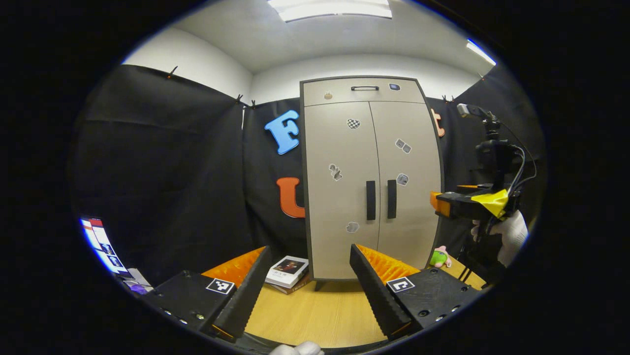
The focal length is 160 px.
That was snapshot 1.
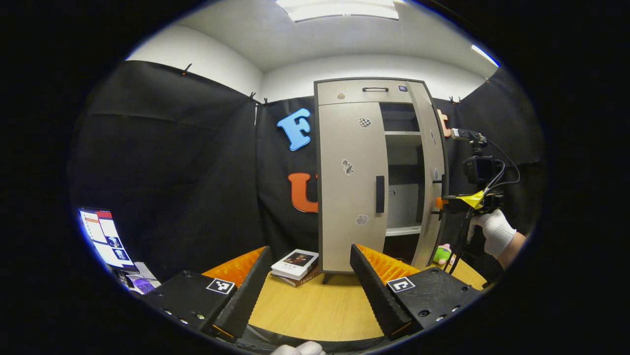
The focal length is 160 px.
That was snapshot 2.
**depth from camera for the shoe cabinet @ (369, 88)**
56.0 centimeters

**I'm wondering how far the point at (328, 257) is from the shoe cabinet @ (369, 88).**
87.9 centimeters

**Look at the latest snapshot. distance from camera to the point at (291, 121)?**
119.0 centimeters

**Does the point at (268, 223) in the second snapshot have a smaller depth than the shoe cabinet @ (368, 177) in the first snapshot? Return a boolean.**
false

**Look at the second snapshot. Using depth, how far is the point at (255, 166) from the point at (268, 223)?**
54.3 centimeters

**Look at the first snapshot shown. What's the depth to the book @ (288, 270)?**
72.2 centimeters

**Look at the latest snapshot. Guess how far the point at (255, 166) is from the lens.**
122.5 centimeters

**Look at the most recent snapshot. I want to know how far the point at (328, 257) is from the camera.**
63.1 centimeters

